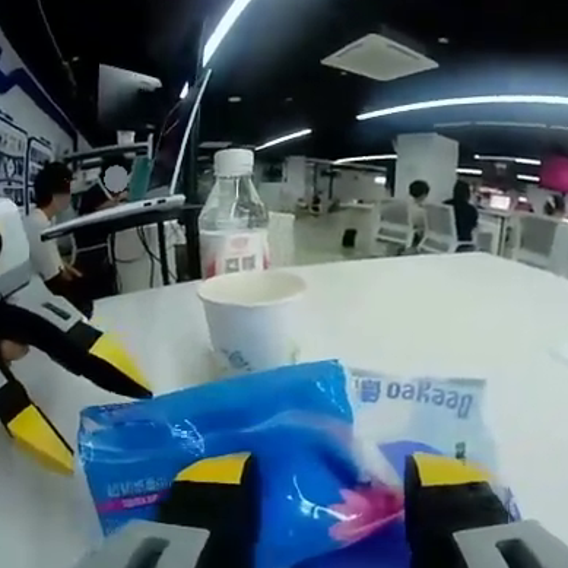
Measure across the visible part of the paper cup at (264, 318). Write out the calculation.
Real size ≈ 5.8 cm
Edge pixels: (207, 326), (300, 314)
Apparent size = √((300 - 207)² + (326 - 314)²) = 94 px
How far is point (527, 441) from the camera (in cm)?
17.6
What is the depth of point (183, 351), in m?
0.282
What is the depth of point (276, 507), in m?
0.096
